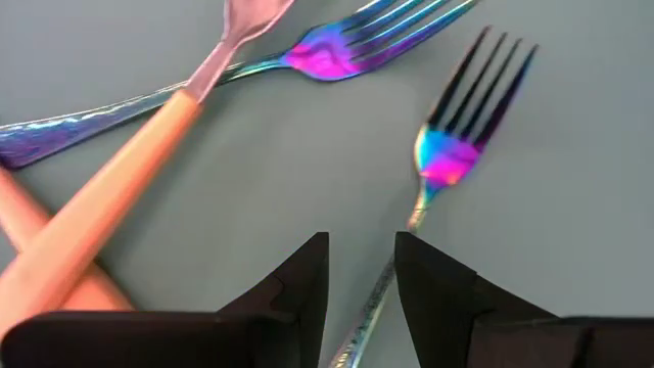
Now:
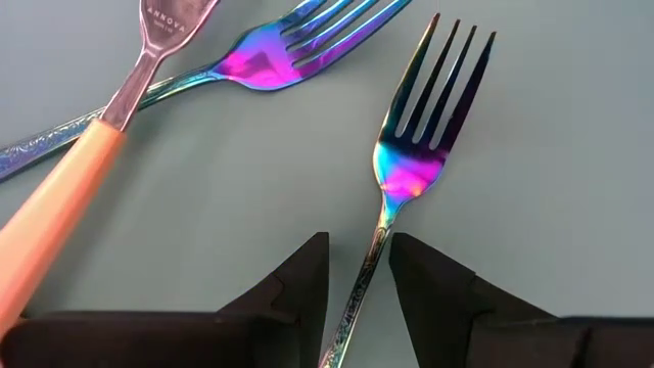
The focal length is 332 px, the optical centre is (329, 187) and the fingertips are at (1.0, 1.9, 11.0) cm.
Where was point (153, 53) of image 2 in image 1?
[234, 37]
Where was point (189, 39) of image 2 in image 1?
[268, 28]
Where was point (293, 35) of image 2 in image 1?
[354, 34]
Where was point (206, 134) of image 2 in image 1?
[269, 114]
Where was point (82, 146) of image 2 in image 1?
[165, 112]
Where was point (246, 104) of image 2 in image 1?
[307, 92]
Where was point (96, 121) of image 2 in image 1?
[179, 91]
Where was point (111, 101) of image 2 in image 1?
[195, 75]
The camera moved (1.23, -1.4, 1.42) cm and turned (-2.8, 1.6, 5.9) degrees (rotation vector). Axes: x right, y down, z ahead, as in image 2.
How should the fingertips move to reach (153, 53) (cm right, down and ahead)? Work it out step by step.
In image 1: (234, 37)
Lens distortion: small
Corrected for the turn = (234, 37) rotated by (2.8, -1.6, -5.9) degrees = (205, 27)
Parallax in x = 205 − 153 = 52 px
Pixels from centre = 205 − 329 = -124 px
Depth = (focal length × move right − pixels from centre × move ahead) / parallax = (332 × 1.23 − (-124) × 1.42) / 52 = (408.36 − (-176.08)) / 52 = 584.44 / 52 = 11.2 cm
Right of the camera = (x − centre x) × depth / focal length = (153 − 329) × 11.2 / 332 = -5.9 cm
Down from the camera = (y − centre y) × depth / focal length = (53 − 187) × 11.2 / 332 = -4.5 cm
Offset = (right, down, depth) − fingertips = (-5.9, -4.5, 11.2) − (1.0, 1.9, 11.0) = (-6.9, -6.4, 0.2) cm
Between the fingers? no
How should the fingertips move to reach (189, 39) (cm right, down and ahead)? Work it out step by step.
In image 1: (268, 28)
Lens distortion: small
Corrected for the turn = (268, 28) rotated by (2.8, -1.6, -5.9) degrees = (239, 14)
Parallax in x = 239 − 189 = 50 px
Pixels from centre = 239 − 329 = -90 px
Depth = (focal length × move right − pixels from centre × move ahead) / parallax = (332 × 1.23 − (-90) × 1.42) / 50 = (408.36 − (-127.8)) / 50 = 536.16 / 50 = 10.7 cm
Right of the camera = (x − centre x) × depth / focal length = (189 − 329) × 10.7 / 332 = -4.5 cm
Down from the camera = (y − centre y) × depth / focal length = (39 − 187) × 10.7 / 332 = -4.8 cm
Offset = (right, down, depth) − fingertips = (-4.5, -4.8, 10.7) − (1.0, 1.9, 11.0) = (-5.5, -6.7, -0.3) cm
Between the fingers? no
